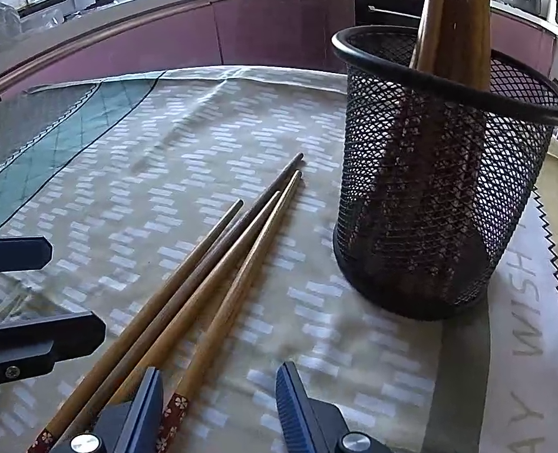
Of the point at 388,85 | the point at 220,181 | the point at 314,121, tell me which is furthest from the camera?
the point at 314,121

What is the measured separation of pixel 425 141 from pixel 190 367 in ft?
0.367

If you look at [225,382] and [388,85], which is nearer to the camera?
[388,85]

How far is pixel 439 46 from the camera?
0.128m

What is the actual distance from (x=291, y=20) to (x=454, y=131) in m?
1.711

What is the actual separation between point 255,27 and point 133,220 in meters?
1.306

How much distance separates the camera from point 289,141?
0.253m

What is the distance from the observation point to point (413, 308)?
0.465ft

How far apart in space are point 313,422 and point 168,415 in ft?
0.187

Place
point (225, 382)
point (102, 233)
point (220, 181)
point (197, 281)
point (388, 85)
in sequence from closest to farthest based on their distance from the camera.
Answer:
point (388, 85) < point (225, 382) < point (197, 281) < point (102, 233) < point (220, 181)

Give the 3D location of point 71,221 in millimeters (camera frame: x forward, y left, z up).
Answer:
(199, 128, 7)

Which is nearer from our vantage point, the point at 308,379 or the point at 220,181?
the point at 308,379

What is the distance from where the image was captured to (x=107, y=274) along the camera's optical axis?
0.165m

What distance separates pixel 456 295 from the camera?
137 millimetres

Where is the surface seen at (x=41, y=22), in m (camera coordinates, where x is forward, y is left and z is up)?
(0.519, 0.432, 0.434)

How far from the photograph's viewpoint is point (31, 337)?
9.5 centimetres

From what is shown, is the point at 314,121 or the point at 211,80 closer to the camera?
the point at 314,121

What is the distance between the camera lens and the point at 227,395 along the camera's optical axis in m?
0.119

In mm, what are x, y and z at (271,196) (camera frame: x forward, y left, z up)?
(202, 4, 17)

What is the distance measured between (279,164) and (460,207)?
0.138 meters

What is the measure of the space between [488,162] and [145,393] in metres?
0.124

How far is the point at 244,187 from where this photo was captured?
0.699 feet

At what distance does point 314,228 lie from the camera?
18.5cm
